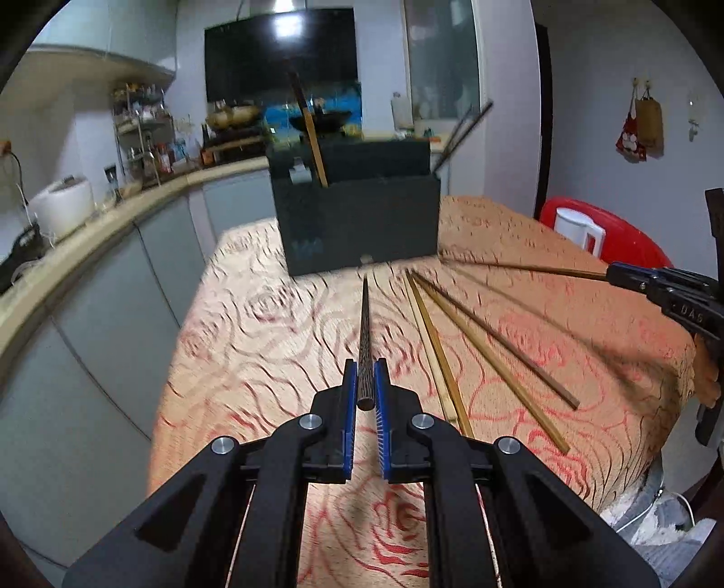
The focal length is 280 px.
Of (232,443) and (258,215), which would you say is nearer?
(232,443)

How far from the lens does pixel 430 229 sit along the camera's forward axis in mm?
356

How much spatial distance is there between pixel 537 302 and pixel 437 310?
0.415 feet

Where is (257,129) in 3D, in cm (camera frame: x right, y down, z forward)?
(-47.0, -77.1, 102.3)

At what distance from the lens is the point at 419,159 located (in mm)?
337

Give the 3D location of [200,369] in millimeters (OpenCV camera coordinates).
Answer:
(-152, 65, 227)

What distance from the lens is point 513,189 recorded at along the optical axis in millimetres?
977

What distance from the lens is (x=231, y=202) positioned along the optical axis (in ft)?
3.43

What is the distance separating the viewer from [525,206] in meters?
1.03

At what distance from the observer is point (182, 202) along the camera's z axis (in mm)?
930

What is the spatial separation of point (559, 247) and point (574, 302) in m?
0.19

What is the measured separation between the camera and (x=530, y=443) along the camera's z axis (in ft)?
0.49

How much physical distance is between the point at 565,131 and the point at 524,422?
2.49 metres

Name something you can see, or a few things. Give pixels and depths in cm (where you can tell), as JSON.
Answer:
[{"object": "wok", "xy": [320, 119], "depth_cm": 104.9}, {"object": "rice cooker", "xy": [61, 206]}, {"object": "dark glossy panel", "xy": [281, 59]}]

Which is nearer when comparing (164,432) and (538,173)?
(164,432)

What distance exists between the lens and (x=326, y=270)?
35.8 cm

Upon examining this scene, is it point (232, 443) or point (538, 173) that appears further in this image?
point (538, 173)

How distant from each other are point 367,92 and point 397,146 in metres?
1.44
